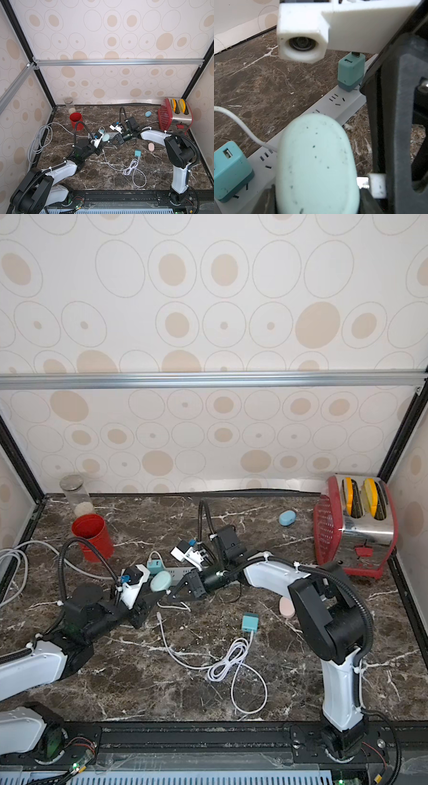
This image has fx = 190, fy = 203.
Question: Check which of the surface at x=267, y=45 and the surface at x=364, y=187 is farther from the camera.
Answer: I'd go with the surface at x=267, y=45.

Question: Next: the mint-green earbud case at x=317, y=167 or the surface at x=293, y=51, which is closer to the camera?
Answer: The mint-green earbud case at x=317, y=167 is closest.

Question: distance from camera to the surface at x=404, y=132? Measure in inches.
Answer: 4.0 inches from the camera.

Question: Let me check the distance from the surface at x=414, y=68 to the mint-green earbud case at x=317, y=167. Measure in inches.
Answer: Just about 2.7 inches.

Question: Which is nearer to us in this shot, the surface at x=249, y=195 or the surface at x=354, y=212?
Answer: Should be the surface at x=354, y=212.

